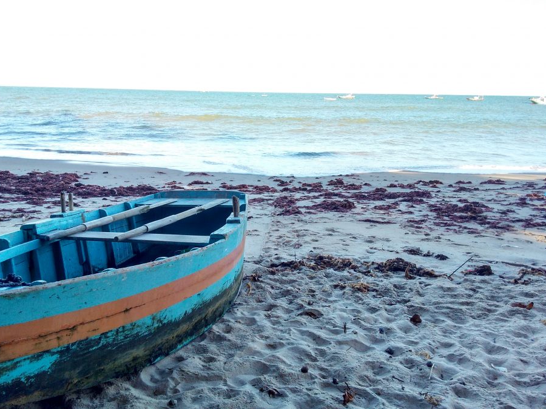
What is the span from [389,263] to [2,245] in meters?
4.51

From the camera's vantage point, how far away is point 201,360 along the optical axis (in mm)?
3819

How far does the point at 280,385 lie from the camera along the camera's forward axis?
11.5ft

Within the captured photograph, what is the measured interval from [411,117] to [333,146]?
85.7 ft

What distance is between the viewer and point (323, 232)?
789 cm

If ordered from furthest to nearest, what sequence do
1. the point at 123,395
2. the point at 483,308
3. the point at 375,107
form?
the point at 375,107
the point at 483,308
the point at 123,395

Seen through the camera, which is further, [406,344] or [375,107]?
[375,107]

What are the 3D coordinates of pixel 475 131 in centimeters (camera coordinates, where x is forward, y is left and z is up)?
(3185, -1385, 497)

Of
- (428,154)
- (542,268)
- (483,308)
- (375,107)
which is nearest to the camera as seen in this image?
(483,308)

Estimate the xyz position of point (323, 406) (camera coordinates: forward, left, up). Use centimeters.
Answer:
(326, -35, -143)

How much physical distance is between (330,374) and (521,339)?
76.2 inches

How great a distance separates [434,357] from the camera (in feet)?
13.0

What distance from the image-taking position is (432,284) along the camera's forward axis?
5.57 meters

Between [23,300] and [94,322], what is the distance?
1.75 feet

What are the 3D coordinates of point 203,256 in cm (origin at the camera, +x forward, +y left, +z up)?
(391, 59, -44)

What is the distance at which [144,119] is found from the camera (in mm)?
35920

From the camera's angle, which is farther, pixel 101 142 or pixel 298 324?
pixel 101 142

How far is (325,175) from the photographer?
1453 centimetres

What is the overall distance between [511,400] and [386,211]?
6.27 metres

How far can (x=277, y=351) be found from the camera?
4.00m

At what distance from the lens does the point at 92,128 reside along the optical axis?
28586 millimetres

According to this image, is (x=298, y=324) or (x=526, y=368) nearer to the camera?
(x=526, y=368)

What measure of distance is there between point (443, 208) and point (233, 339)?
6.90 m
